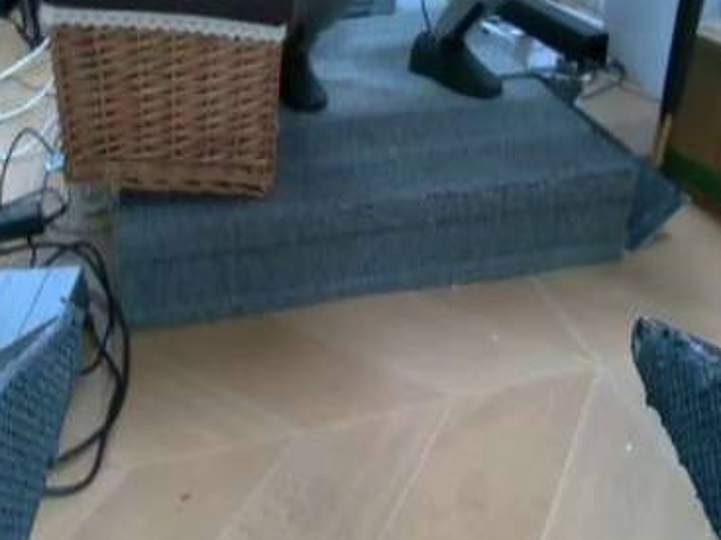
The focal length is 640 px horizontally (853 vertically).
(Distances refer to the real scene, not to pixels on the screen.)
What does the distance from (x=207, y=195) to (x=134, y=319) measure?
169 millimetres

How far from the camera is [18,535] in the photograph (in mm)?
92

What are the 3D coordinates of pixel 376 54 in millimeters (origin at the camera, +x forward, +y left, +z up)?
(1372, -29, 342)

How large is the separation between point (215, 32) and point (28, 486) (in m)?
0.77

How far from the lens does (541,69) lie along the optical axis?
1399 mm

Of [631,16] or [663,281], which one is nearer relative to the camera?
[663,281]

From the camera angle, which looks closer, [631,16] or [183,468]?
[183,468]

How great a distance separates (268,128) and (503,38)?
0.85m

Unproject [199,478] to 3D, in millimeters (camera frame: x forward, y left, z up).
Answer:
(700, 184, -177)

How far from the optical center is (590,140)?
1070mm

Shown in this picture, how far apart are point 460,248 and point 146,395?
1.580 feet

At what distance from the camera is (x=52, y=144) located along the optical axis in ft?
4.35

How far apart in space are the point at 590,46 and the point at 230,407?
3.088ft

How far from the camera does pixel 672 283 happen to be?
3.304 feet

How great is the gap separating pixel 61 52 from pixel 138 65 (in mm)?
95

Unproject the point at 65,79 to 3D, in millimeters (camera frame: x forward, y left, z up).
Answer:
(792, 381, 186)

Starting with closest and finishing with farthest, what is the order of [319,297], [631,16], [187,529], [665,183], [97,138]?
[187,529]
[97,138]
[319,297]
[665,183]
[631,16]

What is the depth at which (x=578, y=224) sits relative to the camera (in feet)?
3.31

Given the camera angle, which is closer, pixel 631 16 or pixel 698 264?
pixel 698 264

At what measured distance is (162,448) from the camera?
0.73 meters

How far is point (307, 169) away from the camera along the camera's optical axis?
980 millimetres

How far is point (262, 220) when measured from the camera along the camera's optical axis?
875mm

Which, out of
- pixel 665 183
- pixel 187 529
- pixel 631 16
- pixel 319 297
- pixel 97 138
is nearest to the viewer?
pixel 187 529
